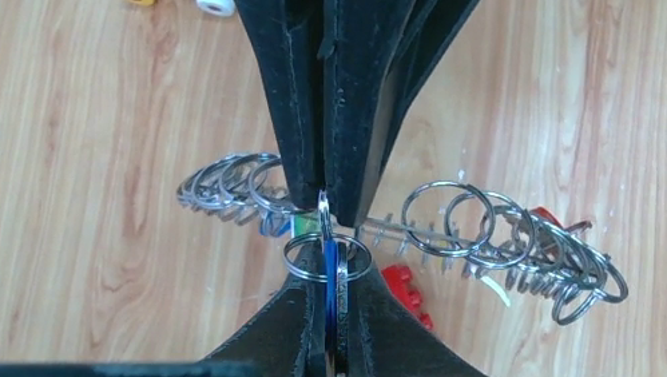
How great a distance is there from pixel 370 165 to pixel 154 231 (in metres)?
0.33

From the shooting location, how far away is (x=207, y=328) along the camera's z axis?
396mm

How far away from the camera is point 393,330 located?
0.299 ft

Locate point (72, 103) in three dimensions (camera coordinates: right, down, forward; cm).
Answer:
(-19.6, -6.4, 43.7)

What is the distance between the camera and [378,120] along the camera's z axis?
0.11 meters

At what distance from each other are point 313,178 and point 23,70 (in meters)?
0.42

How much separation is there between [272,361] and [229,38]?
0.37 m

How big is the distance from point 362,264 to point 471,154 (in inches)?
10.21

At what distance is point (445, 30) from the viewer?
12.5cm

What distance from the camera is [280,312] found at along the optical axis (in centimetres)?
9.9

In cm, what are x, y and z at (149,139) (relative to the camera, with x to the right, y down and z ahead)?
(-13.3, -3.5, 42.0)

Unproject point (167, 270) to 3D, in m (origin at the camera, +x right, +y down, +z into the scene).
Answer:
(-0.116, 0.058, 0.406)

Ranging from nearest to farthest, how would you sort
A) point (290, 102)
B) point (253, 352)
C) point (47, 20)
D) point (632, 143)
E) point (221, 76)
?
point (253, 352) < point (290, 102) < point (632, 143) < point (221, 76) < point (47, 20)

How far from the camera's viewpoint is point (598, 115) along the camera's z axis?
14.16 inches

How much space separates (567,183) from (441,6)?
268mm

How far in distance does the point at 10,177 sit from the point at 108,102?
0.10m

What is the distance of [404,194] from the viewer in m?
0.38

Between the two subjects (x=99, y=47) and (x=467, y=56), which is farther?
(x=99, y=47)

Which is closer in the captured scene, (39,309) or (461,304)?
(461,304)

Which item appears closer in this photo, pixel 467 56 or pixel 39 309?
pixel 467 56

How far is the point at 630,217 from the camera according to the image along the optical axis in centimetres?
34.9

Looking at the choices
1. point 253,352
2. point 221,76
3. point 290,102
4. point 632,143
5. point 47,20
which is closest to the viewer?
point 253,352

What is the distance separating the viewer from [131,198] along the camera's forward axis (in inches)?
16.45
